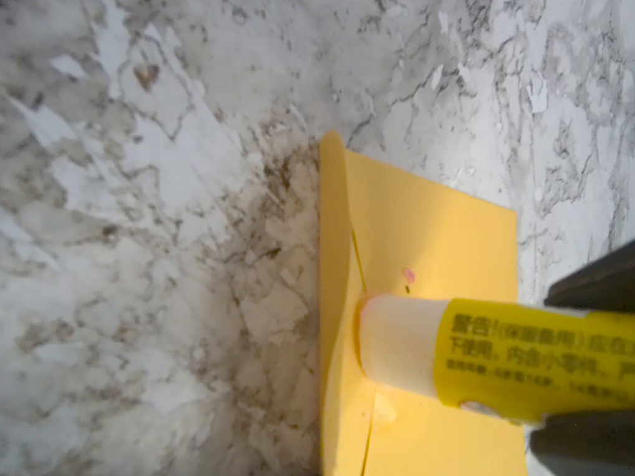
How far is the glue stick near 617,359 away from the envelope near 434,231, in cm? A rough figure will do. 7 cm
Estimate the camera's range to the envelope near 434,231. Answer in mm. 137 mm
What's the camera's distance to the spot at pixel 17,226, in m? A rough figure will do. 0.07 m
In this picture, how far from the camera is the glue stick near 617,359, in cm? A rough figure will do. 7 cm
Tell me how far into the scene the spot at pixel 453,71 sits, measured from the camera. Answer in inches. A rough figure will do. 6 in
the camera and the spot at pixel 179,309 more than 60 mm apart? yes
